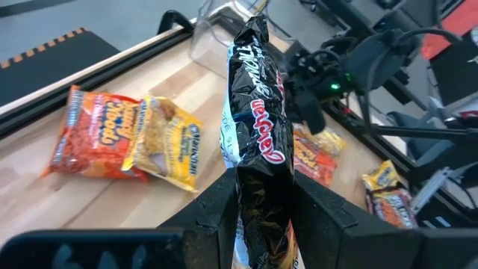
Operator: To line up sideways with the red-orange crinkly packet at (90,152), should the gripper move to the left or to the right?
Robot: left
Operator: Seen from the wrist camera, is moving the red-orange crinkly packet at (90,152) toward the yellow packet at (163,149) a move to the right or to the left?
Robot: right
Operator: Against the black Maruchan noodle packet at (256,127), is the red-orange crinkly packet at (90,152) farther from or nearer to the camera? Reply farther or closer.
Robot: farther
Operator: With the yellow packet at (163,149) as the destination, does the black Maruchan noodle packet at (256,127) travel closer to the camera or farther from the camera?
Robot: farther
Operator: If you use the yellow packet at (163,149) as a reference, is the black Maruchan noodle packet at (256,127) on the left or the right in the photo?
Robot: right
